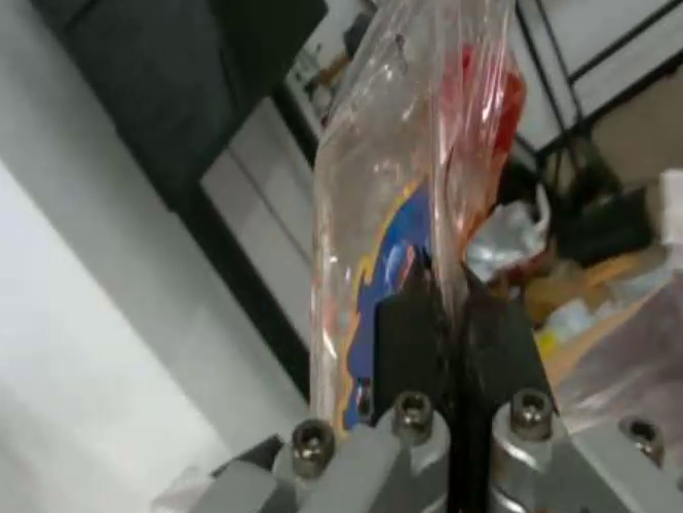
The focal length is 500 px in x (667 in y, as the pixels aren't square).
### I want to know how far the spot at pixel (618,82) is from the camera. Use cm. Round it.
269

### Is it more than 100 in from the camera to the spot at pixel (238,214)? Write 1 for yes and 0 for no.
0

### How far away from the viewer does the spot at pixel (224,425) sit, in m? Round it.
0.88

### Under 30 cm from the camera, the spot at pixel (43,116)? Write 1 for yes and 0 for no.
0

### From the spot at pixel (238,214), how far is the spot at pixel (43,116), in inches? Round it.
15

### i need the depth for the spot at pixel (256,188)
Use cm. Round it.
116

